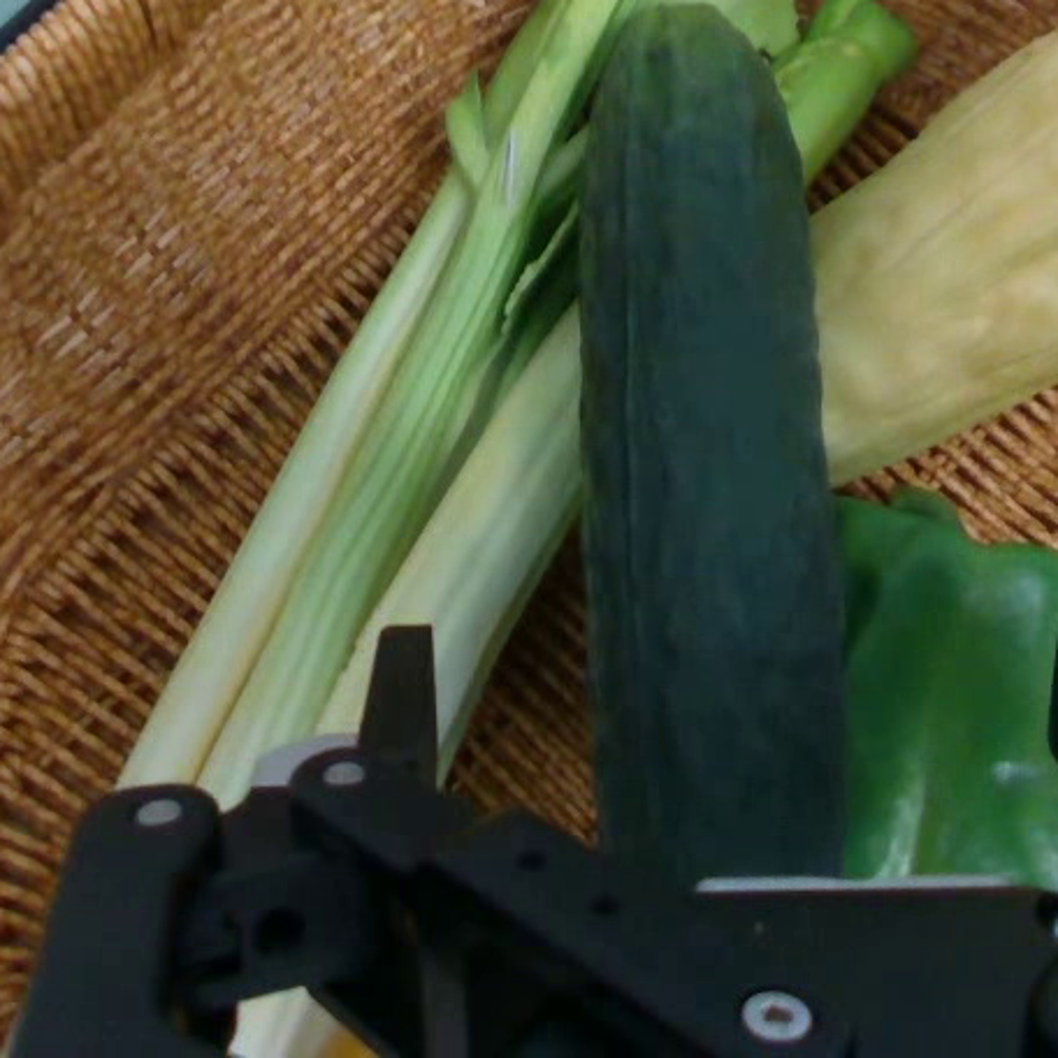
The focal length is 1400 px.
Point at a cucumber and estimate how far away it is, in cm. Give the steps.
Location: (708, 511)
Edge pixels: (583, 449), (819, 438)
Size in the image = sqrt((819 - 583)^2 + (449 - 438)^2) = 236 px
Physical size ≈ 3.7 cm
Distance from the camera = focal length * physical size / size in the image = 1400 * 3.7 / 236 = 21.9 cm
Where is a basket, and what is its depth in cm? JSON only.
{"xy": [54, 349], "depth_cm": 27.0}
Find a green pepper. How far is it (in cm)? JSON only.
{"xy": [961, 792], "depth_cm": 22.4}
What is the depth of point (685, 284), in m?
0.22
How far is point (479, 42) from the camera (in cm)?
29.8
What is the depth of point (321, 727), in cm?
25.1
